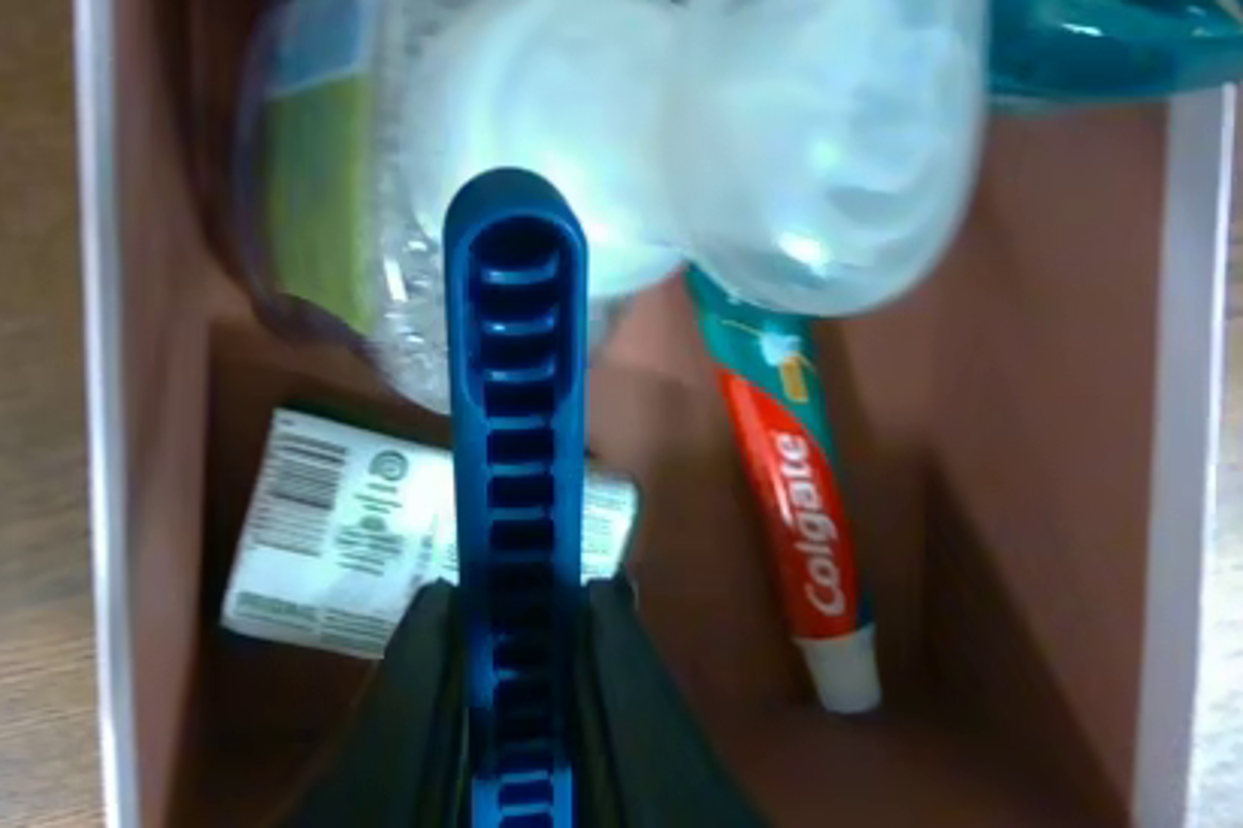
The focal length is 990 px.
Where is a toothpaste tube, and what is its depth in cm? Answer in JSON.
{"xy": [754, 339], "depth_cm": 24.0}
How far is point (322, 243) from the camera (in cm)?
18.2
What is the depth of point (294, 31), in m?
0.20
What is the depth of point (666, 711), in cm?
6.8
